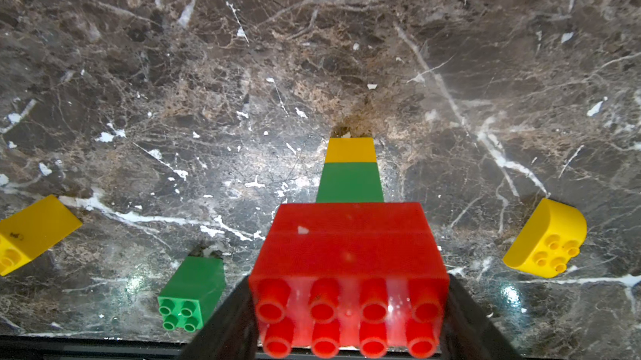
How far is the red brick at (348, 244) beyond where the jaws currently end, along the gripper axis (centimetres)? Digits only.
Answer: 0.5
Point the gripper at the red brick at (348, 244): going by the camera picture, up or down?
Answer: up
